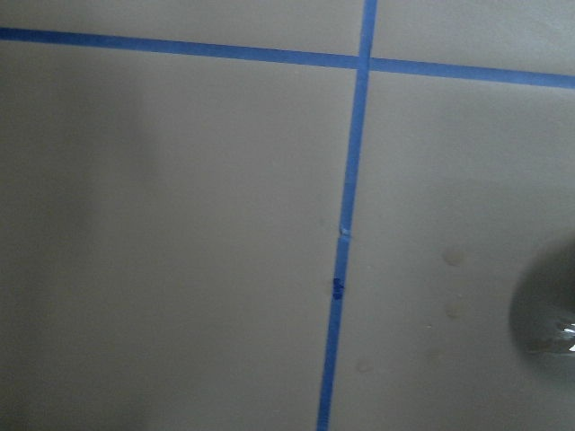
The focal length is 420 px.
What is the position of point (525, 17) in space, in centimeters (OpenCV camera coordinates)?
(17.9, -15.1, 31.3)

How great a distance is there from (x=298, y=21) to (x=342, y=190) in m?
0.133

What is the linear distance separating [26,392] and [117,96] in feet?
0.845

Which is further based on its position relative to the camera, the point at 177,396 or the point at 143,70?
the point at 177,396

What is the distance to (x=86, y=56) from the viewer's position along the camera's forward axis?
0.321 metres

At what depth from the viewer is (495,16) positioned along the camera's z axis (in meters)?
0.313

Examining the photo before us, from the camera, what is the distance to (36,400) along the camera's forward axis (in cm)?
34.9

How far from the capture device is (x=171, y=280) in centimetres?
33.7

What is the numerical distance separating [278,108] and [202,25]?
0.084m

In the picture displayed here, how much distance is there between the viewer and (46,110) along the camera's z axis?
0.326 m

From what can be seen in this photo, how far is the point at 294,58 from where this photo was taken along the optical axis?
0.319 meters

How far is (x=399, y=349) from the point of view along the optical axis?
340 mm

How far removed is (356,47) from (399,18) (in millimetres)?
38

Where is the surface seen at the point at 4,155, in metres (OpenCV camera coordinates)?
(-0.224, -0.049, 0.330)

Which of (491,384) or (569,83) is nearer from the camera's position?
(569,83)

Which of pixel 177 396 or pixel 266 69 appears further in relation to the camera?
pixel 177 396

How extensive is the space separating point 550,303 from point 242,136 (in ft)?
0.915

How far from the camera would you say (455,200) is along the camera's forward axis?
32.8 centimetres

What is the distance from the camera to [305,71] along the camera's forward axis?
32.0cm

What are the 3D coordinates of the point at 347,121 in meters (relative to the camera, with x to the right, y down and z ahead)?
(0.046, -0.074, 0.323)

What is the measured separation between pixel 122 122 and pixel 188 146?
0.178 feet
